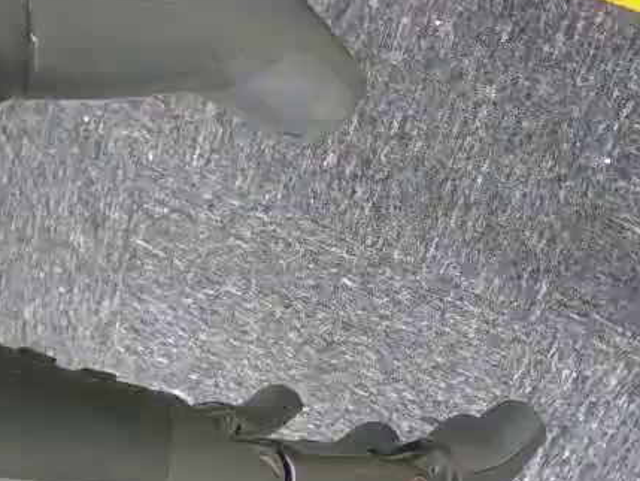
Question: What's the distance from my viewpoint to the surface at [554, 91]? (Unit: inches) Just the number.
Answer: 23.5

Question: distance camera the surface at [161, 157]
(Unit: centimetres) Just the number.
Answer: 78.3

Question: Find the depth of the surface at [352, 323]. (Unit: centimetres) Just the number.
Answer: 73.2

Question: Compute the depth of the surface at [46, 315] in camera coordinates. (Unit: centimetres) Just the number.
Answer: 91.9

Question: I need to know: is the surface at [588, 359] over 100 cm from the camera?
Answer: No

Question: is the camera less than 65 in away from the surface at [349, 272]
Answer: Yes

